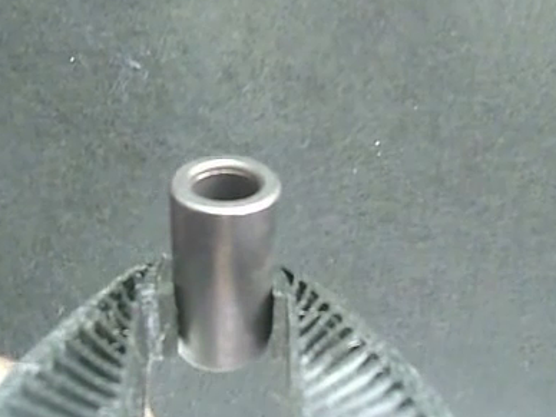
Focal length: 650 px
Question: Need depth of the upright sleeve seen at 224,257 from the camera. A rough figure will do. Reply in plain English.
Answer: It's about 114 mm away.

Question: Need depth of pixel 102,250 from the camera. A rough figure will do. Reply in plain English.
Answer: It's about 216 mm away.

Question: Need depth of pixel 199,327 from the camera. A rough figure will do. Reply in plain English.
Answer: It's about 123 mm away.

Question: Need depth of pixel 133,37 from the camera. A rough figure will do. Reply in plain English.
Answer: It's about 215 mm away.

Question: Need depth of pixel 353,303 from the camera. A rough figure will do. Reply in plain English.
Answer: It's about 246 mm away.

